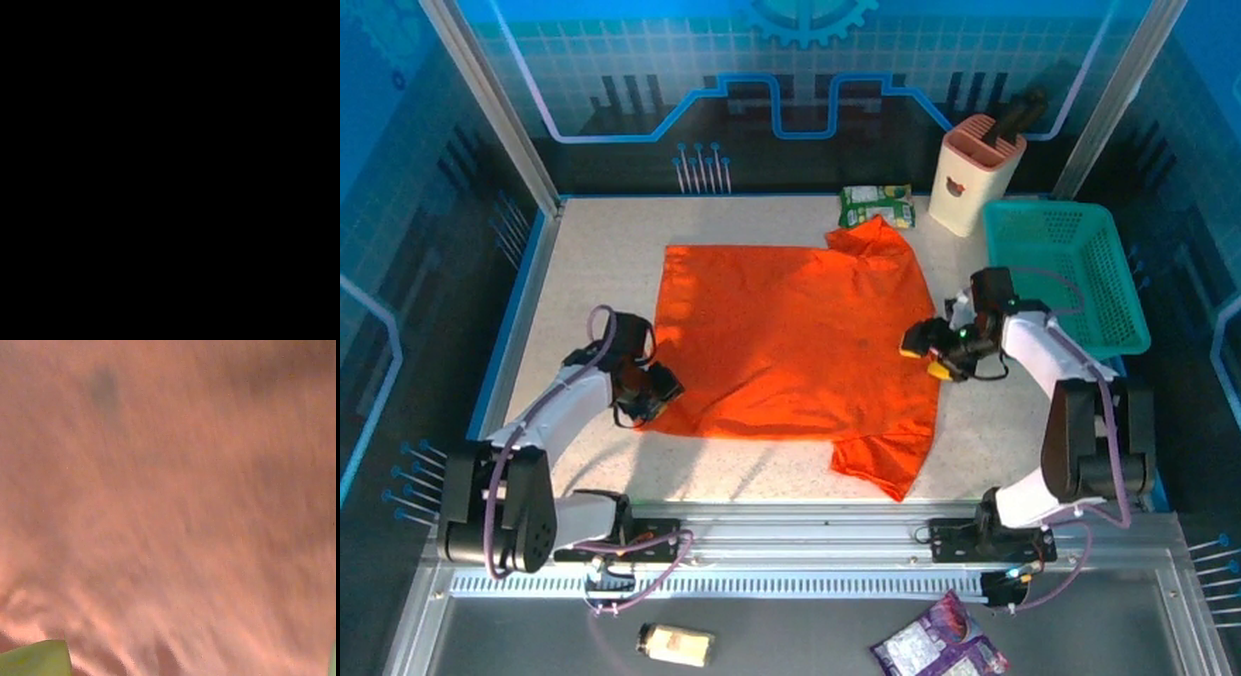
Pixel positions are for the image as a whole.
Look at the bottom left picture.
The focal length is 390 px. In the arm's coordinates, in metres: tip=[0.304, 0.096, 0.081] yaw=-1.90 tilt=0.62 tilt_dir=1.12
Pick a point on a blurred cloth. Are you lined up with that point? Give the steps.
Blurred cloth: pixel (192, 470)
Spot straight below the gripper: (308, 546)
Gap right in the picture ≈ -0.053 m
Gap up in the picture ≈ 0.021 m
Picture right, in the arm's axes = (cos(yaw), sin(yaw)) = (cos(-1.90), sin(-1.90)) = (-0.323, -0.946)
Picture up, in the arm's axes = (-sin(yaw), cos(yaw)) = (0.946, -0.323)
Move = gap right × picture right + gap up × picture up = -0.053 × (-0.323, -0.946) + 0.021 × (0.946, -0.323) = (0.037, 0.043) m
New position = tip + move = (0.304, 0.096) + (0.037, 0.043) = (0.341, 0.139) m
Length of the move = √(0.037² + 0.043²) = 0.057 m
Lined up (within 0.02 m)? 0.057 ≥ 0.02, so no
